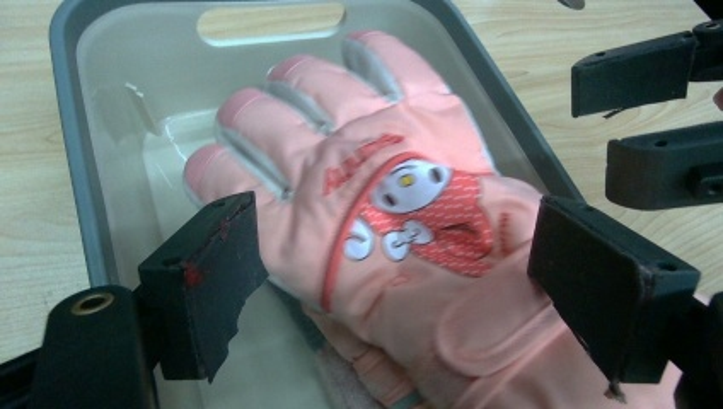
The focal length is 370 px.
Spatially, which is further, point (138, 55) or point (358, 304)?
point (138, 55)

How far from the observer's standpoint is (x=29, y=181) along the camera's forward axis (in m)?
0.19

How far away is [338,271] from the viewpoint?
0.12 m

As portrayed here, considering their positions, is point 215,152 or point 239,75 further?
point 239,75

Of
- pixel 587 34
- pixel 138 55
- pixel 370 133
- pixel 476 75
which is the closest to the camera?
pixel 370 133

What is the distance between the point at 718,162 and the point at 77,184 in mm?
186

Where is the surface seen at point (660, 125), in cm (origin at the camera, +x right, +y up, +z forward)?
(30.3, 8.1, 37.2)

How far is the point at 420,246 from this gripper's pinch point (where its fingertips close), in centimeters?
1.3

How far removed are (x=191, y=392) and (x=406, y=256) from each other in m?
0.12

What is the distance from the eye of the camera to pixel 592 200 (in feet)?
0.98

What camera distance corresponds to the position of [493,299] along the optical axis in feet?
0.35

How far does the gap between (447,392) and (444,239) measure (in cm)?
4.6

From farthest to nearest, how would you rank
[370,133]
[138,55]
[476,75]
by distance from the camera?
[476,75]
[138,55]
[370,133]

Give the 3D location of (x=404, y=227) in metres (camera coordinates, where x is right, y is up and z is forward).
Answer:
(0.014, -0.007, 0.120)

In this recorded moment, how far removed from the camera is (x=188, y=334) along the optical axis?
0.214 feet

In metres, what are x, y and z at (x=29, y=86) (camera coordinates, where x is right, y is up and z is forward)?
(-0.194, 0.070, 0.215)

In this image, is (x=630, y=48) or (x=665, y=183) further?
(x=630, y=48)

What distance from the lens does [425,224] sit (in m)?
0.12

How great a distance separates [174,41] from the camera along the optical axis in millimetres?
186

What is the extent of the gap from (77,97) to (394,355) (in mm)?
146

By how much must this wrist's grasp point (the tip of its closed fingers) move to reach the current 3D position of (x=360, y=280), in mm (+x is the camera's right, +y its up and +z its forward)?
(-10, -17, 5)

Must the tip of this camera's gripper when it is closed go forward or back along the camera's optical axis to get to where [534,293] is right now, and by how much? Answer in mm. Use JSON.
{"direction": "back", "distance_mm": 19}

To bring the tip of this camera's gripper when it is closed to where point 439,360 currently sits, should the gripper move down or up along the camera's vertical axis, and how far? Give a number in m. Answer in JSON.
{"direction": "down", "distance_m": 0.038}

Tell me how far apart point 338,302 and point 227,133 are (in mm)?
75

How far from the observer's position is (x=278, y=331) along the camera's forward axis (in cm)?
19.3

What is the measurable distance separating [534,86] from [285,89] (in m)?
0.28

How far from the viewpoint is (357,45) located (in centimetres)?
15.7
